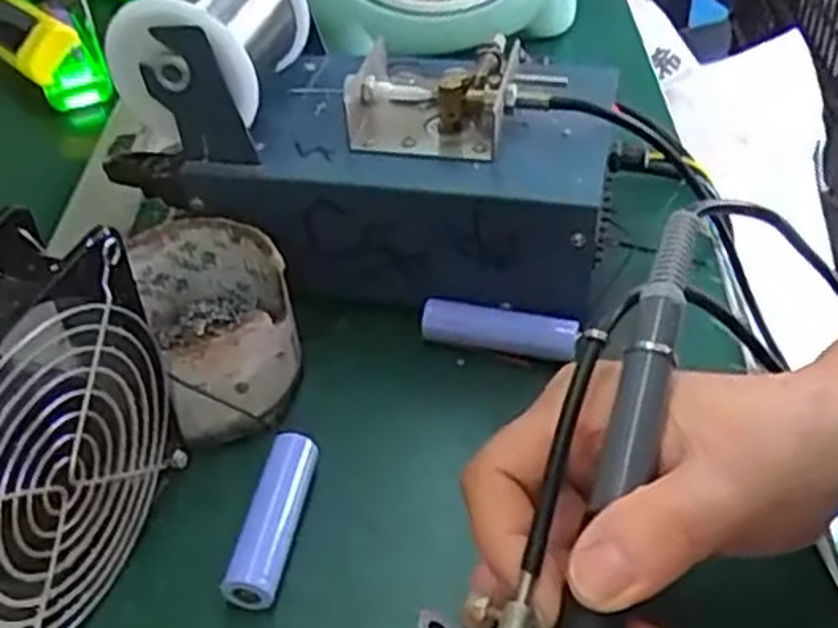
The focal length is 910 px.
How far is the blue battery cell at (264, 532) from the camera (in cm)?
32.8
